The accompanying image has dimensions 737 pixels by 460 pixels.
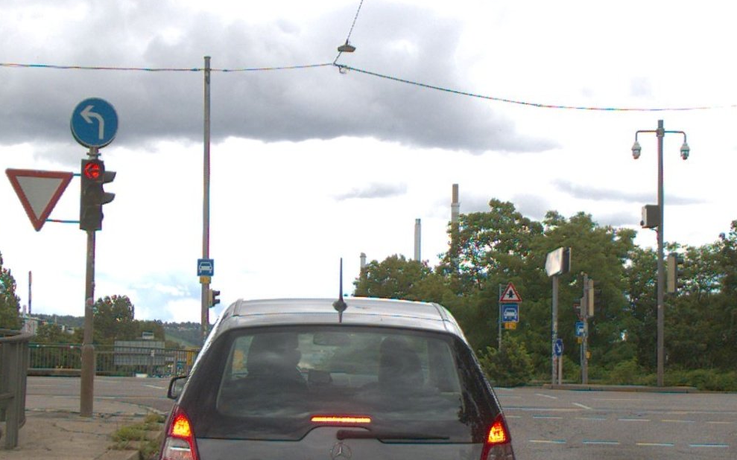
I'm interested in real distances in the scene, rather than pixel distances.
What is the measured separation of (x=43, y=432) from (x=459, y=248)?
62.1 metres

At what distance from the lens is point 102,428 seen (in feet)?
45.0

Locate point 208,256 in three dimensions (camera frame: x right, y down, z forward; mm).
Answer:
(-6151, 971, 46171)

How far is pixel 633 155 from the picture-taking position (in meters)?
29.8

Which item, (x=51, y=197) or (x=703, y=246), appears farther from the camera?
(x=703, y=246)

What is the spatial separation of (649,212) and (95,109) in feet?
57.5

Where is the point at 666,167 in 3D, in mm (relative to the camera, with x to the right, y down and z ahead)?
(7334, -1466, 29873)

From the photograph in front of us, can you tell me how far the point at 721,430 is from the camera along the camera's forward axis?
17720mm

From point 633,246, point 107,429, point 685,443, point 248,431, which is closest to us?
point 248,431

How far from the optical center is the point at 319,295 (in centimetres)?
610

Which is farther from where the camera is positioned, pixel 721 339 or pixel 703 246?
pixel 703 246

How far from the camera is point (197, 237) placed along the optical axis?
4343 centimetres

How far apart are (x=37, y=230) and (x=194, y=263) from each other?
2871 centimetres

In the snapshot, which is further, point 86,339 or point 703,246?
point 703,246

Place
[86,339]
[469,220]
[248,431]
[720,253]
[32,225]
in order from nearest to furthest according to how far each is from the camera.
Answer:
[248,431], [32,225], [86,339], [720,253], [469,220]

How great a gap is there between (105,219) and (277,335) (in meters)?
10.3

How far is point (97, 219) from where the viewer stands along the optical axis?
15.0m

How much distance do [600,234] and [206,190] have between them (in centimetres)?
2297

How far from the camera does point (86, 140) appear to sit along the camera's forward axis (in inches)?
602

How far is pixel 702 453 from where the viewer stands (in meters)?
14.5

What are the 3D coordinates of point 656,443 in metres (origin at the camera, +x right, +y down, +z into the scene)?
(3.69, 2.61, 15.36)

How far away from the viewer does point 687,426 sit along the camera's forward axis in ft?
59.8

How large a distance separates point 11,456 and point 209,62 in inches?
1461
